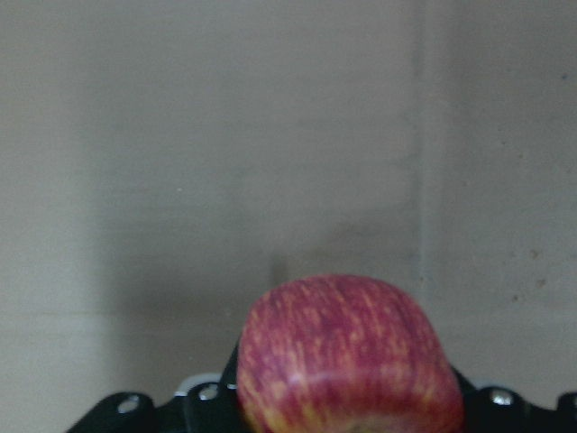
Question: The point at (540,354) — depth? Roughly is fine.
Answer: I'd estimate 185 mm.

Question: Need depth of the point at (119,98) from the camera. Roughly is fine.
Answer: Estimated at 178 mm.

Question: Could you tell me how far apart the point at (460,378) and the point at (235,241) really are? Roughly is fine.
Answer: That's roughly 103 mm.

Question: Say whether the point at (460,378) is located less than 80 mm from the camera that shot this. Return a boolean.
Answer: false

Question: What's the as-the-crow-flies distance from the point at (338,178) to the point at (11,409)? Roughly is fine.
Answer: About 186 mm.

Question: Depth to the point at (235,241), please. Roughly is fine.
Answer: The depth is 183 mm.

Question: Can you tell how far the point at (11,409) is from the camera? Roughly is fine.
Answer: Depth: 195 mm.

